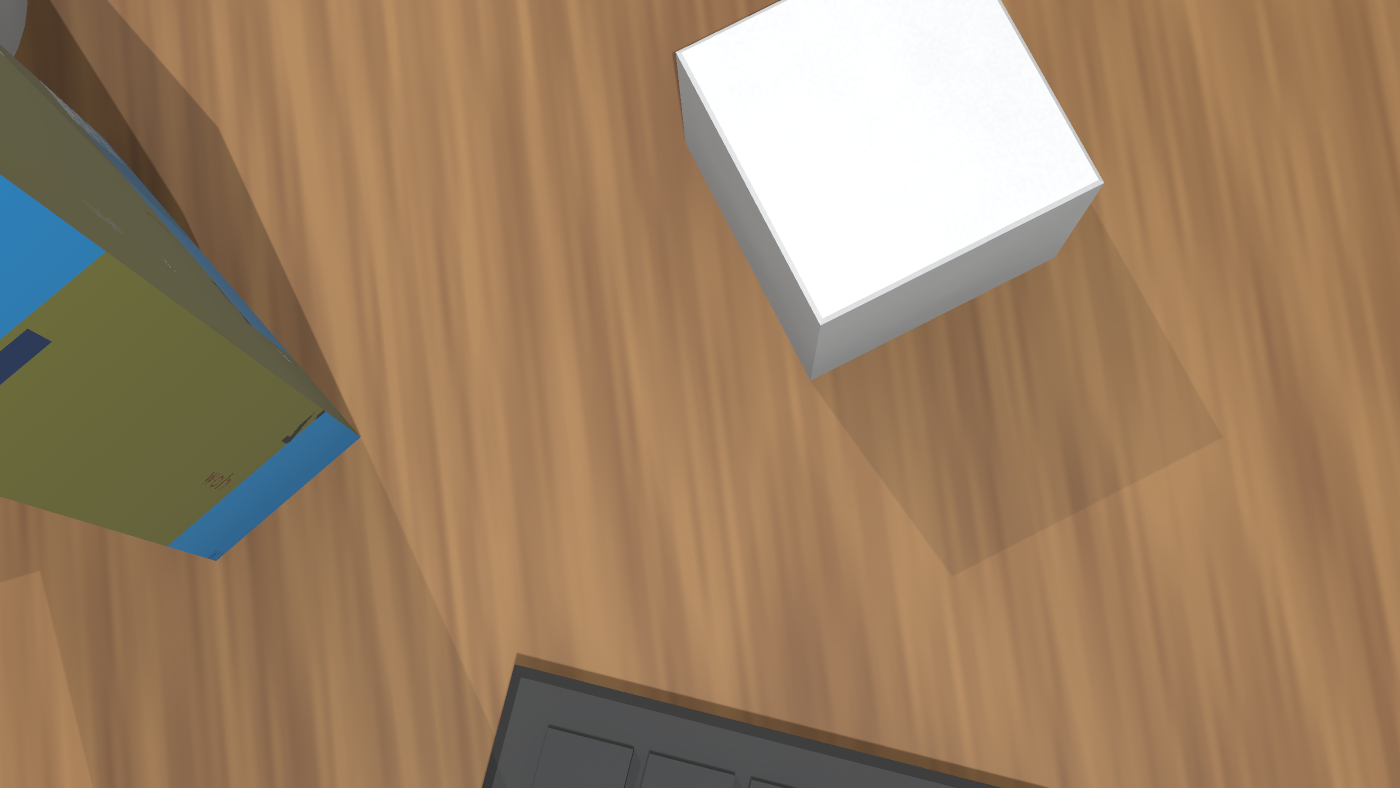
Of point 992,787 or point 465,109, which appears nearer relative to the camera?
point 992,787

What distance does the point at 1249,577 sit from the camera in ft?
1.190

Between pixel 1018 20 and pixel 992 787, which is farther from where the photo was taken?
pixel 1018 20

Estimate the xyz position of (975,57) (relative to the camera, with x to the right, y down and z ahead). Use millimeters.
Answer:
(47, -58, 325)

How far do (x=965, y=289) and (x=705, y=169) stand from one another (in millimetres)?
56

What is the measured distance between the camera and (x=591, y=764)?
343 mm

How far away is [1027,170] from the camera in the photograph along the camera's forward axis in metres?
0.322

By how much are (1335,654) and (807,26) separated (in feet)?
0.510

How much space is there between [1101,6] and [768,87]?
94 mm

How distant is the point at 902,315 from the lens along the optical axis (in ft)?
1.149

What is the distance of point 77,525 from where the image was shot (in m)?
0.370

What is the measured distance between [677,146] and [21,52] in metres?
0.135

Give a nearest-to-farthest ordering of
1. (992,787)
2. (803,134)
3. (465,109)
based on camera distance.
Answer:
(803,134) < (992,787) < (465,109)

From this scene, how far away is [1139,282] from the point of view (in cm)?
37.3

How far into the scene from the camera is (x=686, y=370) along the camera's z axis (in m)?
0.372

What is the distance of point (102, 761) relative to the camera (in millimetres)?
362

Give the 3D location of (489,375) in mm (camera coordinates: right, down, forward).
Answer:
(-41, -4, 373)

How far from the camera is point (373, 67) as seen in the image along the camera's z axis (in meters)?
0.385

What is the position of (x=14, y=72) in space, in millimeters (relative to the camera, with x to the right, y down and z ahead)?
(-112, -52, 310)

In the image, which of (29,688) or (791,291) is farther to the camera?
(29,688)

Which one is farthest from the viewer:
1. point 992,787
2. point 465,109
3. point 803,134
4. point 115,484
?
point 465,109

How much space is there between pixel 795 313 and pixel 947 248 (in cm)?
3.5

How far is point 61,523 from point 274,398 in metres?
0.083
